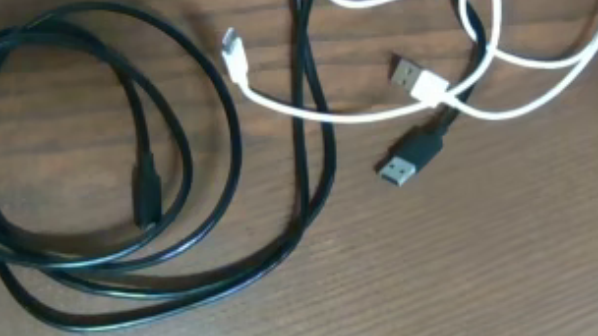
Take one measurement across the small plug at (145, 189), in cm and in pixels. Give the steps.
Real span ≈ 3.0 cm
Opposite edges: (143, 156), (149, 227)
Span in the image = √((149 - 143)² + (227 - 156)²) = 71 px
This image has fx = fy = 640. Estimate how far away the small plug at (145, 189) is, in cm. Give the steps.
Depth = focal length · real span / span in the image = 640 · 3.0 / 71 = 27.0 cm
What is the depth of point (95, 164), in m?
0.270
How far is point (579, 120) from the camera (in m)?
0.352
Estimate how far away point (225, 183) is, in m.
0.287
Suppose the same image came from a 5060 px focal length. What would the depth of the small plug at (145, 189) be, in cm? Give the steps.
Depth = focal length · real span / span in the image = 5060 · 3.0 / 71 = 213.8 cm
